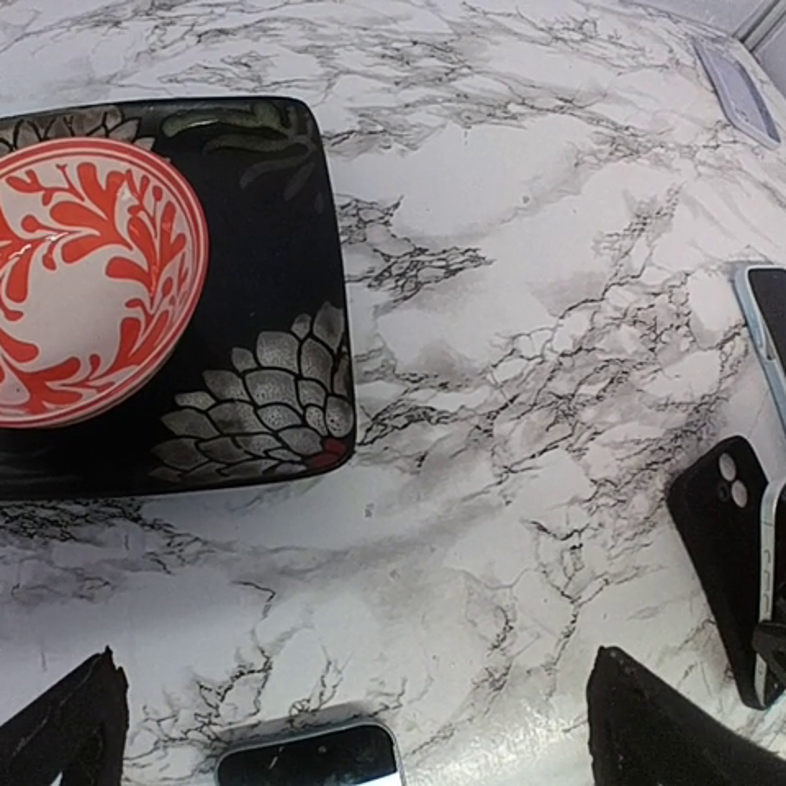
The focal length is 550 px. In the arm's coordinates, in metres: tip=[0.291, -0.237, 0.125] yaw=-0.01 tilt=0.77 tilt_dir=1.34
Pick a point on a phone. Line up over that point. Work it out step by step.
Phone: at (357, 754)
Where the gripper would land: (296, 634)
Error right in the image ≈ 0.021 m
Error up in the image ≈ -0.048 m
Image right, in the arm's axes = (cos(yaw), sin(yaw)) = (cos(-0.01), sin(-0.01)) = (1.000, -0.010)
Image up, in the arm's axes = (-sin(yaw), cos(yaw)) = (0.010, 1.000)
Move = error right · image right + error up · image up = 0.021 · (1.000, -0.010) + (-0.048) · (0.010, 1.000) = (0.021, -0.048) m
New position = tip + move = (0.291, -0.237) + (0.021, -0.048) = (0.312, -0.285) m
Distance to move = √(0.021² + (-0.048)²) = 0.052 m
Already lined up (within 0.02 m)? 0.052 ≥ 0.02, so no
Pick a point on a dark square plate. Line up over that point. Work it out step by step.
Dark square plate: at (251, 400)
Where the gripper would land: (296, 634)
Error right in the image ≈ -0.019 m
Error up in the image ≈ 0.091 m
Image right, in the arm's axes = (cos(yaw), sin(yaw)) = (cos(-0.01), sin(-0.01)) = (1.000, -0.010)
Image up, in the arm's axes = (-sin(yaw), cos(yaw)) = (0.010, 1.000)
Move = error right · image right + error up · image up = -0.019 · (1.000, -0.010) + 0.091 · (0.010, 1.000) = (-0.018, 0.091) m
New position = tip + move = (0.291, -0.237) + (-0.018, 0.091) = (0.273, -0.146) m
Distance to move = √((-0.018)² + 0.091²) = 0.093 m
Already lined up (within 0.02 m)? 0.093 ≥ 0.02, so no
